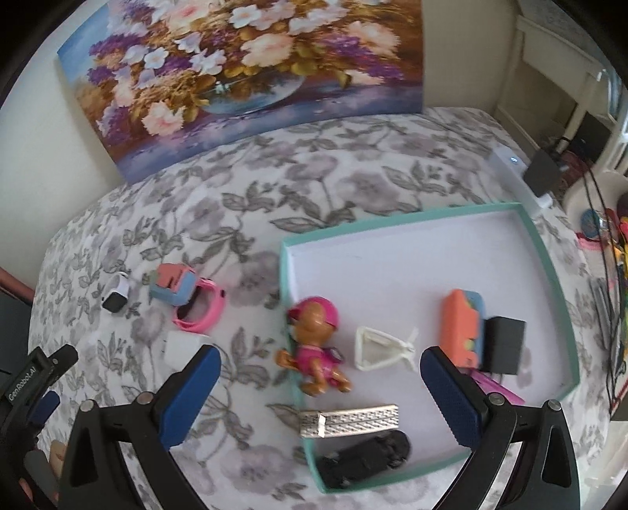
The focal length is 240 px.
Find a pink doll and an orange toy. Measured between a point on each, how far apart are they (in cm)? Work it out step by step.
Pink doll: at (314, 341), depth ≈ 17.7 cm
Orange toy: at (461, 325), depth ≈ 17.9 cm
Offset across the image ≈ 12.7 cm
Depth offset = 17.9 - 17.7 = 0.2 cm
Distance = √(offset across the image² + depth offset²) = √(12.7² + 0.2²) = 12.7 cm
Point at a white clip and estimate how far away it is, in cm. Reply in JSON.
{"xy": [382, 346], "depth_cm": 16.4}
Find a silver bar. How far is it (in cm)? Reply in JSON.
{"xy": [349, 420], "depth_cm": 15.7}
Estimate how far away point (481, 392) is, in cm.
6.4
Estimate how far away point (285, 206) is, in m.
0.280
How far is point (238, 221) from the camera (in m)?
0.280
